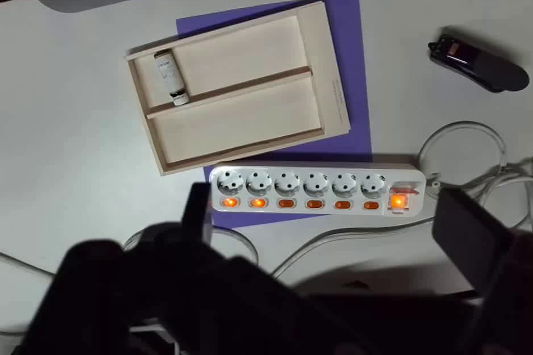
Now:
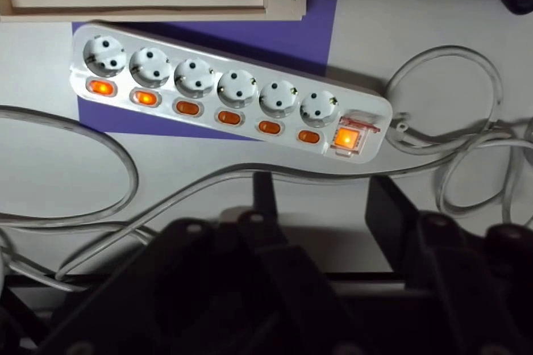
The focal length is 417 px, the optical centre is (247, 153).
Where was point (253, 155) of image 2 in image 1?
[335, 224]
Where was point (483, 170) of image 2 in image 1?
[508, 201]
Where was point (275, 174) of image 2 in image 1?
[353, 234]
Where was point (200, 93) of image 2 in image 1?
[292, 192]
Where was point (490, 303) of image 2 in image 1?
on the gripper
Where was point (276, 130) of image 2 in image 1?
[347, 206]
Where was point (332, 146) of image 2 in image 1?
[389, 208]
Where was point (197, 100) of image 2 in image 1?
[291, 197]
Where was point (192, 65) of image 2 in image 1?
[283, 175]
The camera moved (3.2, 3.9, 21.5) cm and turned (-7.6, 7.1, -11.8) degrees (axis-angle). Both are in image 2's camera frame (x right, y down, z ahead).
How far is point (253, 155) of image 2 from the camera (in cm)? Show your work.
In image 1: (335, 224)
Lens distortion: small
Without the rotation = (335, 224) rotated by (7.6, -7.1, 11.8) degrees = (271, 178)
Shift in y = 178 - 155 = 23 px
Pixels from centre = 178 - 153 = 25 px
Depth = (focal length * move down - pixels from centre * move ahead) / shift = (417 * 3.9 - 25 * 21.5) / 23 = (1626.3 - 537.5) / 23 = 1088.8 / 23 = 47.3 cm
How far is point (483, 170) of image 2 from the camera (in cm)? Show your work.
In image 1: (508, 201)
Lens distortion: small
Without the rotation = (508, 201) rotated by (7.6, -7.1, 11.8) degrees = (430, 188)
Shift in x = 430 - 483 = -53 px
Pixels from centre = 430 - 247 = 183 px
Depth = (focal length * move right - pixels from centre * move ahead) / shift = (417 * 3.2 - 183 * 21.5) / (-53) = (1334.4 - 3934.5) / (-53) = -2600.1 / (-53) = 49.1 cm
